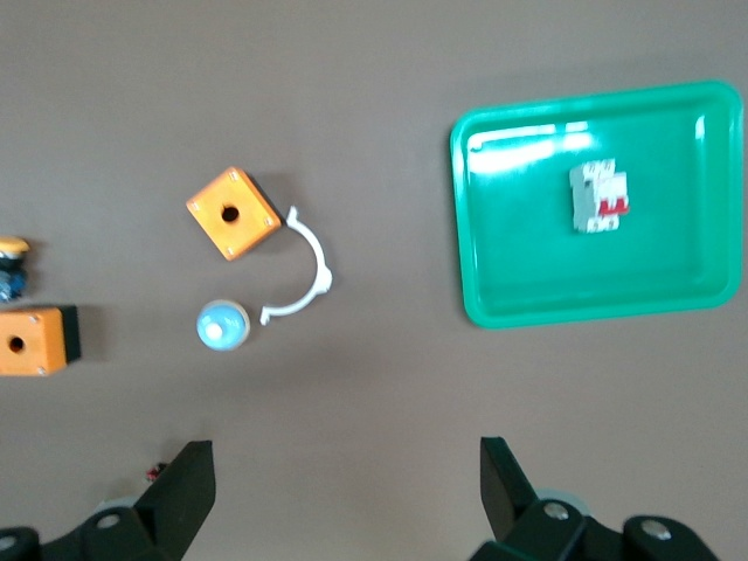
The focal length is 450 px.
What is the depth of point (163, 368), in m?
0.611
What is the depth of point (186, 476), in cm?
12.8
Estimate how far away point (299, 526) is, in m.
0.641
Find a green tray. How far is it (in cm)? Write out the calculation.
Position in the image: (533, 271)
Endpoints: (592, 96), (614, 315)
Apparent span = √((614 − 592)² + (315 − 96)²) = 220 px
Physical span ≈ 26.2 cm
Depth = focal length × physical span ÷ apparent span = 450 × 26.2 ÷ 220 = 53.6 cm
